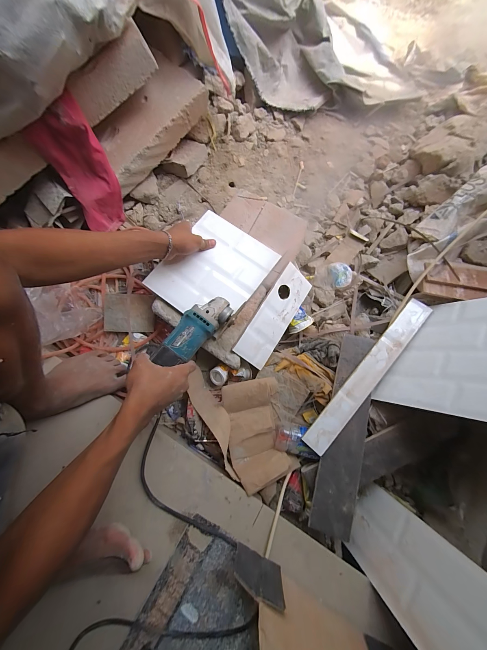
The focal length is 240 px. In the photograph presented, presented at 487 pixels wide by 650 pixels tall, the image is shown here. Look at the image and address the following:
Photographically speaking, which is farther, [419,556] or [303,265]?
[303,265]

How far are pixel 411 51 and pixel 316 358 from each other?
127.4cm

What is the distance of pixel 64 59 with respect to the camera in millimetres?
396

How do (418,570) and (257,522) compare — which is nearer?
(418,570)

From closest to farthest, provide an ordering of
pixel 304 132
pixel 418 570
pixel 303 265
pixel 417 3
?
pixel 418 570
pixel 303 265
pixel 304 132
pixel 417 3

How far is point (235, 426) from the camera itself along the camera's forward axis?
535 millimetres

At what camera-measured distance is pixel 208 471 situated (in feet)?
1.618

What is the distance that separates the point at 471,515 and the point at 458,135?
871 mm

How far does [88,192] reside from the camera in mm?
603

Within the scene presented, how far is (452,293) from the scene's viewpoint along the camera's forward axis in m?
0.516

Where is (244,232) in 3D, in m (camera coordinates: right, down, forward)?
(0.003, -0.230, 0.604)

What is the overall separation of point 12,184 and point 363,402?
35.66 inches

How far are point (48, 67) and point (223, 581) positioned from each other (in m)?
0.914

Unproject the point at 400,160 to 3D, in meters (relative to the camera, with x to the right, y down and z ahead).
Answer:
(0.479, -0.504, 0.742)

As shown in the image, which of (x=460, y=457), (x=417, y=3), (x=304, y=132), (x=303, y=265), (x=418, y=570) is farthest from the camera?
(x=417, y=3)

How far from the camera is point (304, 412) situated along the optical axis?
57.3 cm

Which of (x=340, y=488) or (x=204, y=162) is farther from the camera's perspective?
(x=204, y=162)

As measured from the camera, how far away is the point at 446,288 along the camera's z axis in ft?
1.704

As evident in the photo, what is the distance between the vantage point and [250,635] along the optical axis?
39.7cm

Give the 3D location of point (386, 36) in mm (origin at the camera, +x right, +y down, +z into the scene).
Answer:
(645, -1299, 1093)

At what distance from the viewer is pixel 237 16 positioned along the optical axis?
0.653 m

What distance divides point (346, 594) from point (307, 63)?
1.383 m

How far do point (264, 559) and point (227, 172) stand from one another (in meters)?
0.933
